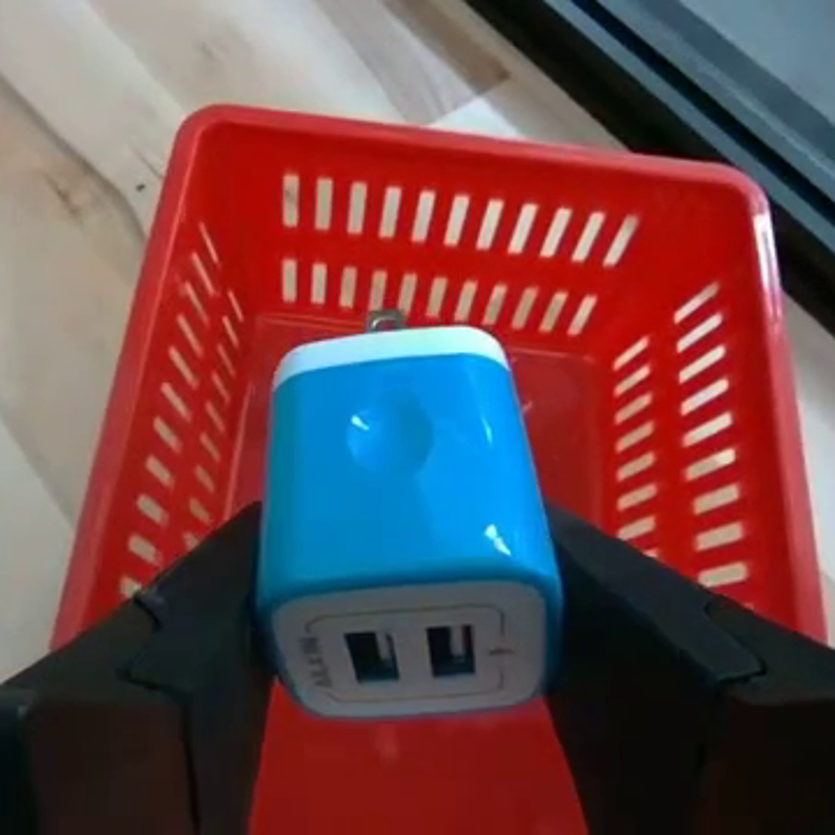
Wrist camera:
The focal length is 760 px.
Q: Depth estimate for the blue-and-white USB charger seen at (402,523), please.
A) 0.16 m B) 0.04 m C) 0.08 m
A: C
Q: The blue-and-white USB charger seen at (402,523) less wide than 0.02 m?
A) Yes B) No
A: B
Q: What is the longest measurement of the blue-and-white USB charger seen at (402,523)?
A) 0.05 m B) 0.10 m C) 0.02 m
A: A
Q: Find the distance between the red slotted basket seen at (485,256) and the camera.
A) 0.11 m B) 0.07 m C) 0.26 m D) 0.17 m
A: D
